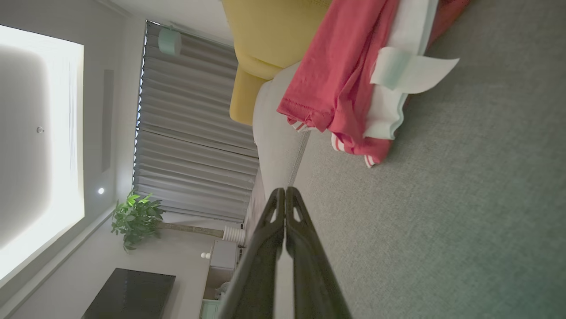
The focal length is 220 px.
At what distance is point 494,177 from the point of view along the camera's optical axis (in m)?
0.106

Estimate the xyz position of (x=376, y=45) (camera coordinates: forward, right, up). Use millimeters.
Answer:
(163, 70, 99)

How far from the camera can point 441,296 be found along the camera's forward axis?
11.7 cm

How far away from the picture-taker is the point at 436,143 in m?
0.139

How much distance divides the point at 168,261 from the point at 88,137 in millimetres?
1942

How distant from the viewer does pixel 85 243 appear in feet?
9.325

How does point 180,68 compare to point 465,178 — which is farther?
point 180,68

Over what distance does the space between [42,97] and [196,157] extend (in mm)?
1950

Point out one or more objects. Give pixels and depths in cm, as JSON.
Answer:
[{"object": "tag", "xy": [414, 71], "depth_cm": 13.9}, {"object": "garment", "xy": [340, 79], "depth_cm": 18.0}]

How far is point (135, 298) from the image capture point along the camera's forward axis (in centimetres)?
231.4

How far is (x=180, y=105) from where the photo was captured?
11.057ft

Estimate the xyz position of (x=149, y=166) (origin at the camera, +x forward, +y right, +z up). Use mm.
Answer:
(3640, -2257, 175)

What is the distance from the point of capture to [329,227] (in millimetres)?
236

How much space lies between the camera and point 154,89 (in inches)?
127.66

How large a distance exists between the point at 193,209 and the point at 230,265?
5.532 feet

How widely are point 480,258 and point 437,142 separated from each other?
0.072 meters

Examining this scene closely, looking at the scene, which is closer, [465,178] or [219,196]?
[465,178]

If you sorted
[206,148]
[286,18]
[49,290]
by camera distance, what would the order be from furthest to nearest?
1. [206,148]
2. [49,290]
3. [286,18]
